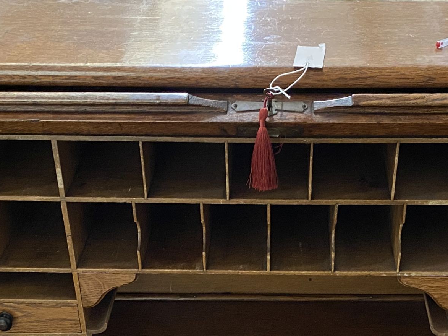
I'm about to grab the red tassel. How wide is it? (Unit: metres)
0.03 m
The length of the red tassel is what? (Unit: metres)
0.11 m
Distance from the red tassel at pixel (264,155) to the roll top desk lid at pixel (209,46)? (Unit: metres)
0.17 m
